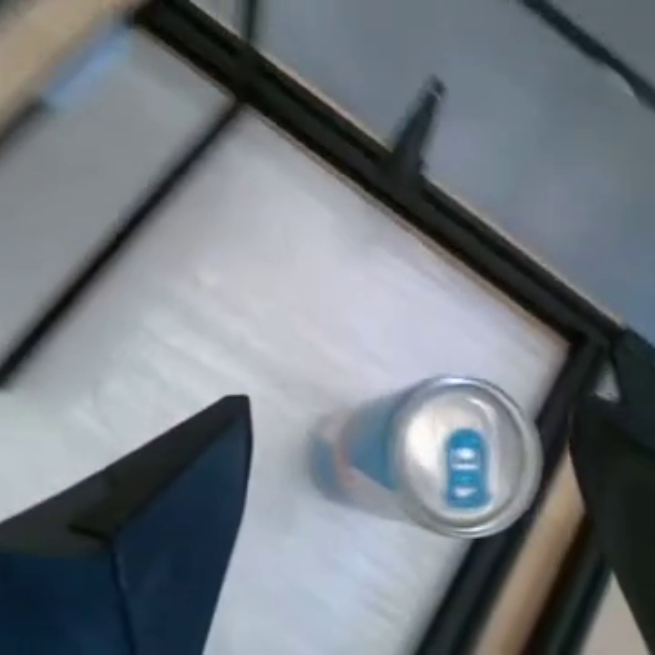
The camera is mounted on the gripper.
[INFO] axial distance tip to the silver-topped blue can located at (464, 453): 66 mm
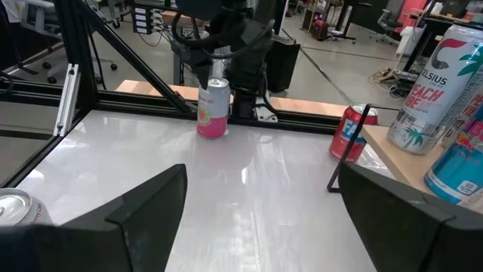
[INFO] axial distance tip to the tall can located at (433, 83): 189 mm
